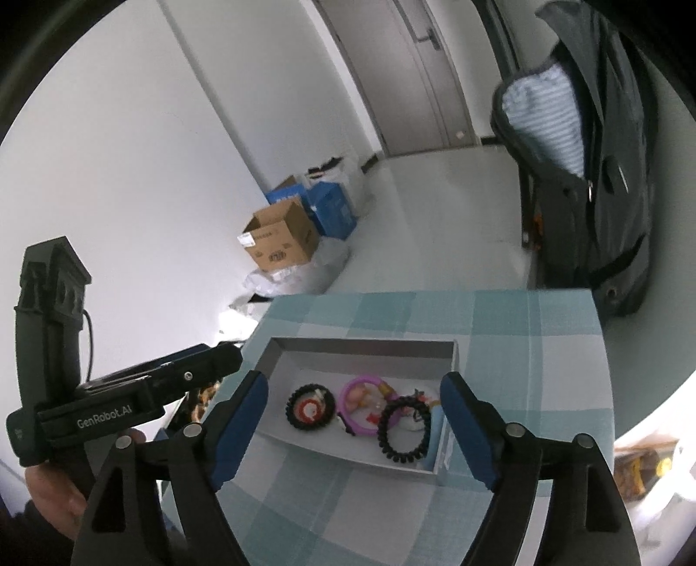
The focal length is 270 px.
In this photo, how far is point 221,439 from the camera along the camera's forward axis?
0.067 metres

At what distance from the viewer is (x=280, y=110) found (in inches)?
48.37

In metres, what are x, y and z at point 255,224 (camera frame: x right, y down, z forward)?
(-0.447, -0.350, 1.113)

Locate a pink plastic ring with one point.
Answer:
(363, 407)

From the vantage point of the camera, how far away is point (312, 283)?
1052 millimetres

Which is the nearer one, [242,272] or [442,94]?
[242,272]

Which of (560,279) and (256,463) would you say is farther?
(560,279)

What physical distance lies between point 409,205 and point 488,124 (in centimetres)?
117.6

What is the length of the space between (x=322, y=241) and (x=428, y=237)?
0.473m

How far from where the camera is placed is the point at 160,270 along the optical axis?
811mm

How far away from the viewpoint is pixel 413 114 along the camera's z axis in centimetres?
180.4

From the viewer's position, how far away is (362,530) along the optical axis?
6.03 inches

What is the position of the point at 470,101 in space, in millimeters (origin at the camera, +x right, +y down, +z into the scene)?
(897, -1558, 1513)

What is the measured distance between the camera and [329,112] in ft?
5.274

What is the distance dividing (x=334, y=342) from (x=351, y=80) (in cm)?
237.0

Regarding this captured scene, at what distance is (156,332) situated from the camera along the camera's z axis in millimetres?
809

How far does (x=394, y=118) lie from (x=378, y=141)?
0.910 ft

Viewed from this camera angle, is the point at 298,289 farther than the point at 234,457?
Yes
